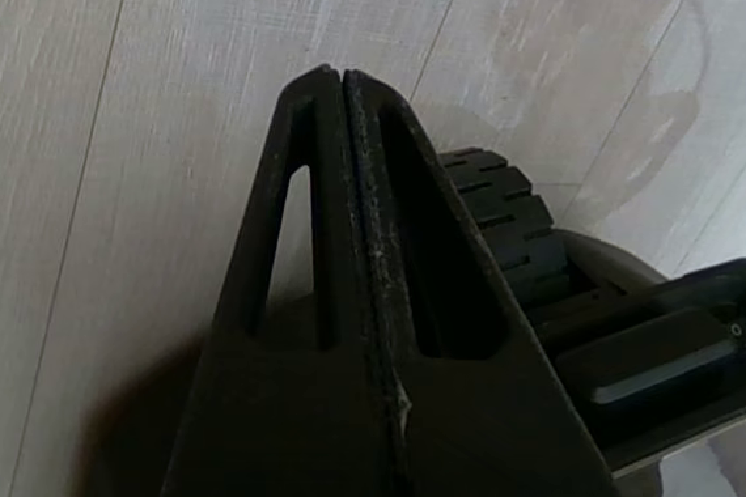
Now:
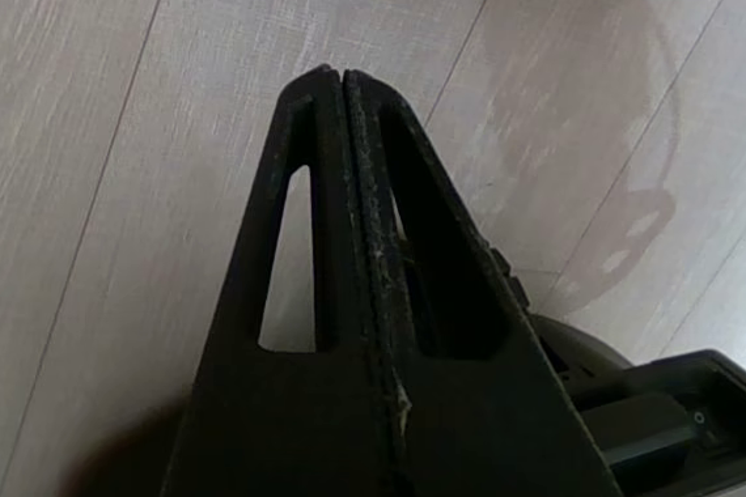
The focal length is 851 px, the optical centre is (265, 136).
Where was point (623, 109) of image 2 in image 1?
[643, 9]
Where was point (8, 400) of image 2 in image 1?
[21, 352]
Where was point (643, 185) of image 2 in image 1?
[665, 88]
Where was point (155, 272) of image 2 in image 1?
[160, 213]
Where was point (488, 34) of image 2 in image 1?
out of view
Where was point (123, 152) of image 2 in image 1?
[116, 91]
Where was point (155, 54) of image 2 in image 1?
out of view
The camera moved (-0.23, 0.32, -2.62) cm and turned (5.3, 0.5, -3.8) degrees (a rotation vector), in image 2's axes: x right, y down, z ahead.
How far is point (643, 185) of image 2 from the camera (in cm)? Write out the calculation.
Same point in image 1: (665, 88)
Lens distortion: small
With the camera's turn undone = (665, 88) rotated by (-5.3, -0.5, 3.8) degrees = (656, 193)
Disparity in x = 656 - 643 = 13 px
Pixels from centre = 656 - 265 = 391 px
Depth = (focal length * move right - pixels from centre * move ahead) / disparity = (851 * (-0.23) - 391 * (-2.62)) / 13 = (-195.73 - (-1024.42)) / 13 = 828.69 / 13 = 63.7 cm
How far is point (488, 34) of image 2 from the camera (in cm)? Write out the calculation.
Same point in image 1: out of view, so can't triangulate
Depth by eye ~ 49.8 cm
